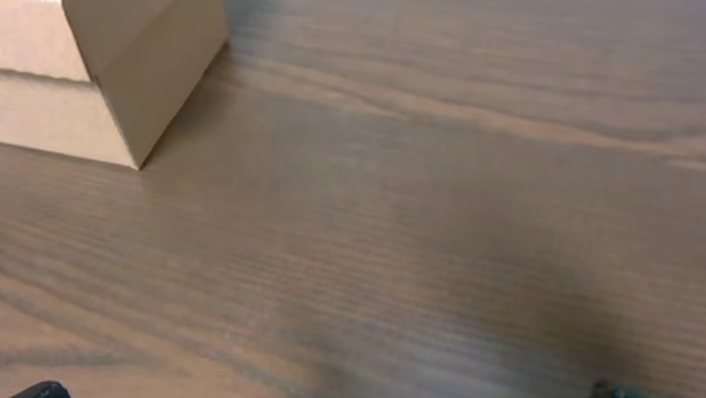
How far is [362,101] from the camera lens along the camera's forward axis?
32.7cm

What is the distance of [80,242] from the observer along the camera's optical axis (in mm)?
257

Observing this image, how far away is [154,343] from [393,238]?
12.0cm

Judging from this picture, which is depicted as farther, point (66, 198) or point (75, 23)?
point (66, 198)

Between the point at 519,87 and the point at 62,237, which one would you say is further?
the point at 519,87

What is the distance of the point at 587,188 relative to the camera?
281 mm

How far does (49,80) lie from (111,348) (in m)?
0.130

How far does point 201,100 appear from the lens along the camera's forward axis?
1.078 feet

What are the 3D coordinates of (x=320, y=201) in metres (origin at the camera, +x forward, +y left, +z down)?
(0.275, 0.017, 0.002)

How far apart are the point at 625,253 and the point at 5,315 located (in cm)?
28.9

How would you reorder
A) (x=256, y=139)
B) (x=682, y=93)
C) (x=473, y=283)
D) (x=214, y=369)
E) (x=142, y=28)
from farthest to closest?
(x=682, y=93) > (x=256, y=139) > (x=142, y=28) > (x=473, y=283) > (x=214, y=369)

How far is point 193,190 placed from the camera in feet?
0.917

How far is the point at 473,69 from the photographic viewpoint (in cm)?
34.7

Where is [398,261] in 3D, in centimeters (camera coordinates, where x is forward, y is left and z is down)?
(25.0, -2.1, 3.0)

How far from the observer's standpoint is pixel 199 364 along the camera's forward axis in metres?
0.216

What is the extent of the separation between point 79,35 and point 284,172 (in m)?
0.118

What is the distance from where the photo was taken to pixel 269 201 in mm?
275

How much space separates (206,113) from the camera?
0.320m

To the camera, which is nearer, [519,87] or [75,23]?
[75,23]

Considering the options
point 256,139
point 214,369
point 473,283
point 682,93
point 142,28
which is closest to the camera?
point 214,369

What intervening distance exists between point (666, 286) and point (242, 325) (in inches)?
7.48

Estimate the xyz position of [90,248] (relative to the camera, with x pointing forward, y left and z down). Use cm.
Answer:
(25.4, 13.1, 2.5)

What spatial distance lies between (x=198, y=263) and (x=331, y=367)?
0.083 m
